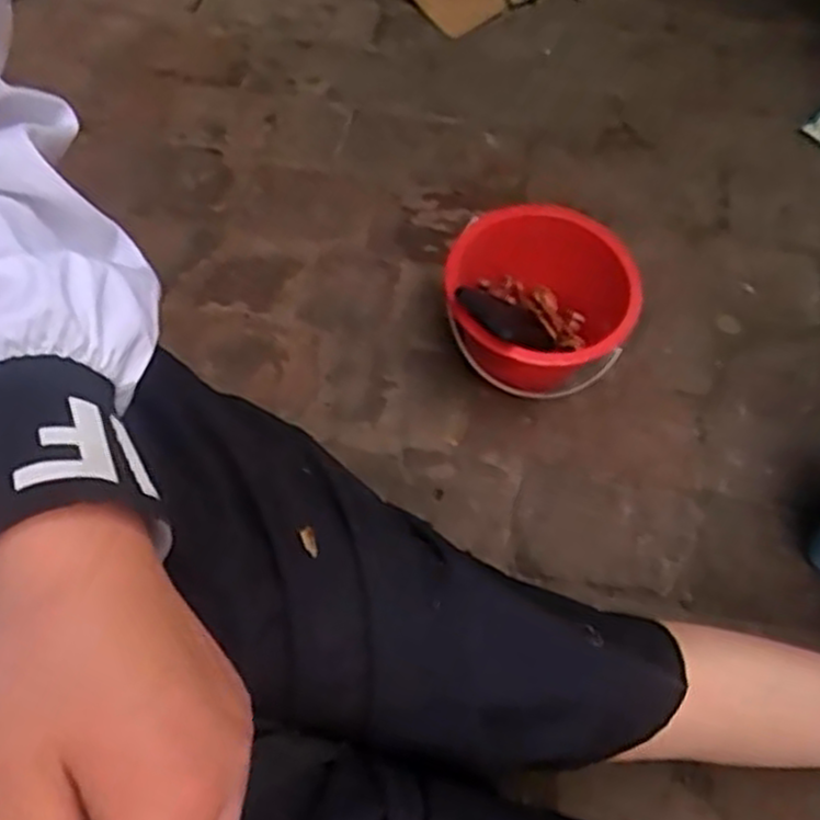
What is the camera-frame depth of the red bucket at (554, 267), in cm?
82.2
